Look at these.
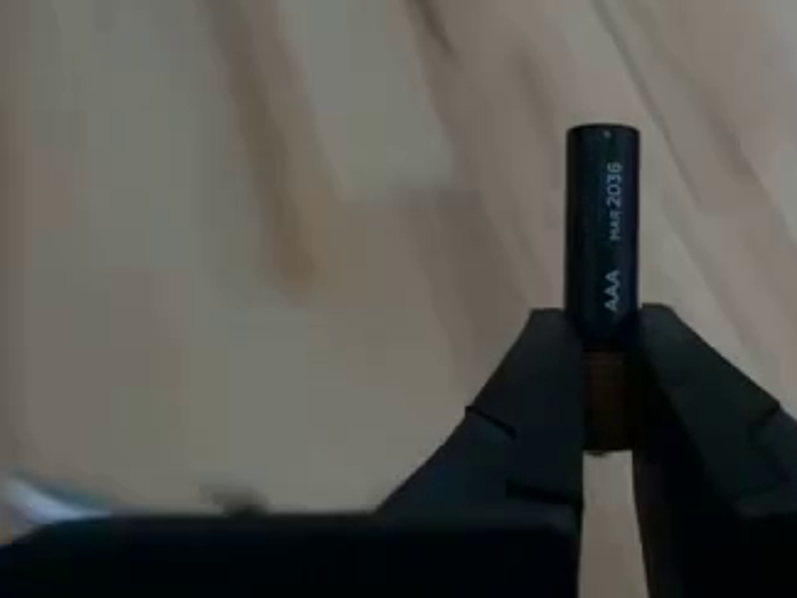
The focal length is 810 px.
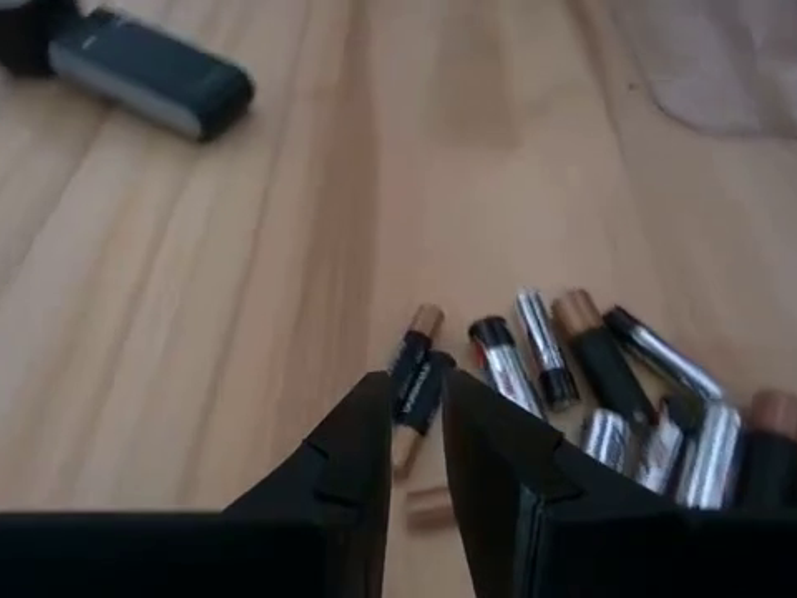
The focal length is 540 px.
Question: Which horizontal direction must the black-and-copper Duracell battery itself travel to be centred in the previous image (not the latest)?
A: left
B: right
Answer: A: left

